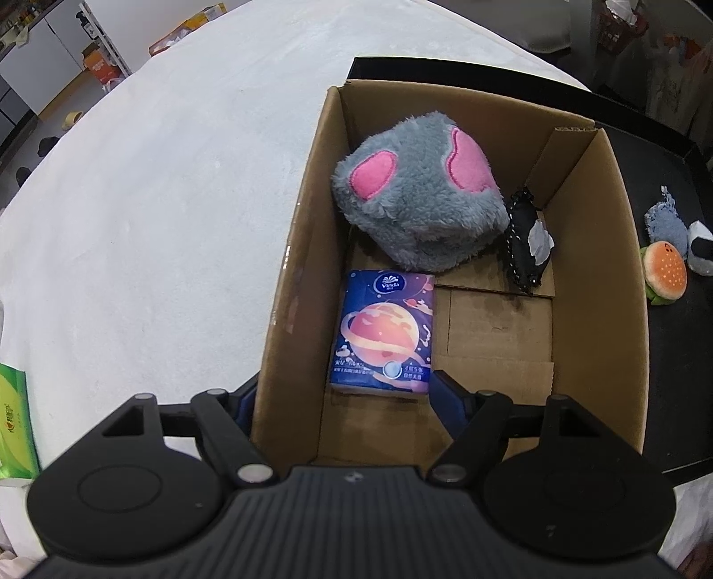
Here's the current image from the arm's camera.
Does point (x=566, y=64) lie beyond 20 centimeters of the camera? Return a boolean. true
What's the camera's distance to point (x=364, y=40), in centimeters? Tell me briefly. Point (x=364, y=40) is at a depth of 30.7 centimeters.
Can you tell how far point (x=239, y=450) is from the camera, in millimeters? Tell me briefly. Point (x=239, y=450) appears at a camera distance of 67 millimeters.
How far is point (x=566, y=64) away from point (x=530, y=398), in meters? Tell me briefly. The real-world distance between point (x=566, y=64) and point (x=530, y=398) is approximately 0.590 meters.
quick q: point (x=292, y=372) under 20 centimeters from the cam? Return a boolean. true
